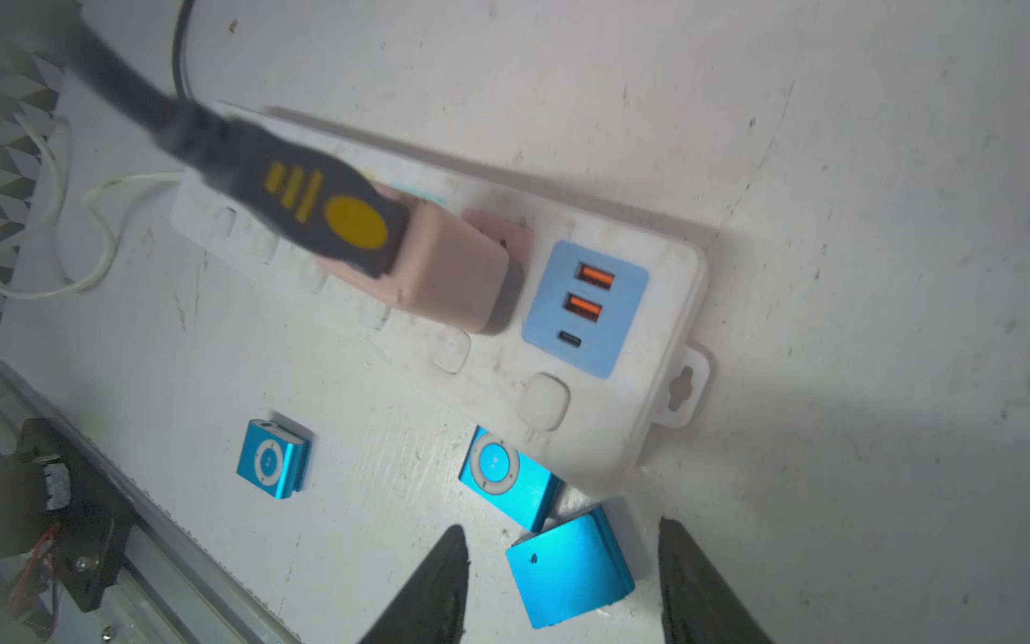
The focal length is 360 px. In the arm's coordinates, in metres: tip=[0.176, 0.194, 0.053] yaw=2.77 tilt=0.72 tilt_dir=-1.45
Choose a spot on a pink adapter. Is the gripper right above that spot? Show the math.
Pink adapter: at (446, 279)
Spot straight below the gripper: (580, 495)
Error right in the picture ≈ -0.022 m
Error up in the picture ≈ 0.064 m
Picture right, in the arm's axes = (cos(yaw), sin(yaw)) = (cos(2.77), sin(2.77)) = (-0.932, 0.363)
Picture up, in the arm's axes = (-sin(yaw), cos(yaw)) = (-0.363, -0.932)
Move = error right × picture right + error up × picture up = -0.022 × (-0.932, 0.363) + 0.064 × (-0.363, -0.932) = (-0.003, -0.068) m
New position = tip + move = (0.176, 0.194) + (-0.003, -0.068) = (0.173, 0.126) m
Length of the move = √((-0.003)² + (-0.068)²) = 0.068 m
Lined up (within 0.02 m)? 0.068 ≥ 0.02, so no
